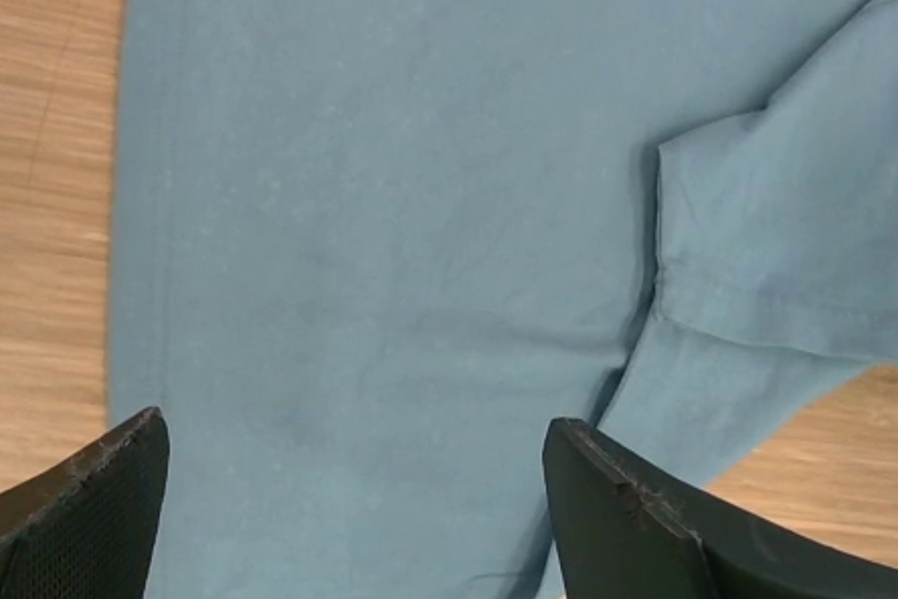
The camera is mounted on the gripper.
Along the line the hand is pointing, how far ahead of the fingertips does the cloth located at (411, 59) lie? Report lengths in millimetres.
228 mm along the approach axis.
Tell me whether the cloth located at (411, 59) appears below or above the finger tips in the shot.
In the shot, the cloth located at (411, 59) is above the finger tips.
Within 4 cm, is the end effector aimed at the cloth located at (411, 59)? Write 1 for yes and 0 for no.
0
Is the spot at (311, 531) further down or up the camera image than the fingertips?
The spot at (311, 531) is further down in the camera image.
